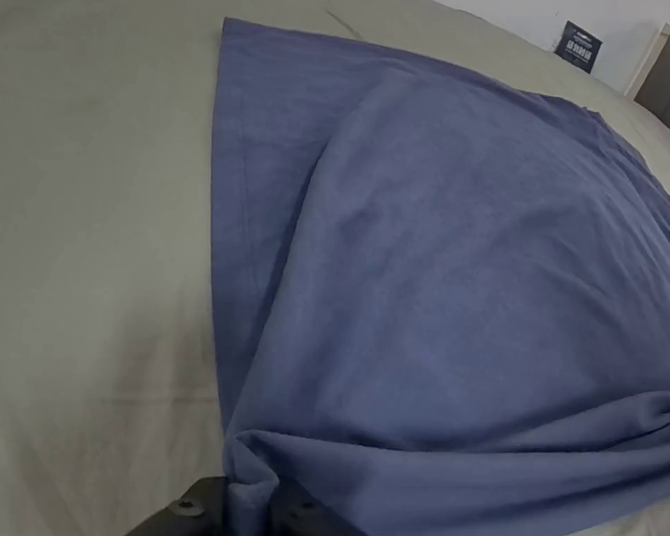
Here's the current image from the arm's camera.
The distance from the camera to the spot at pixel (262, 372) is 15.3cm.
In terms of distance to the camera, between the spot at pixel (235, 348) and the spot at pixel (399, 277) the larger belongs to the spot at pixel (399, 277).
Measured from the camera, the spot at pixel (191, 463) is 12.7cm away.
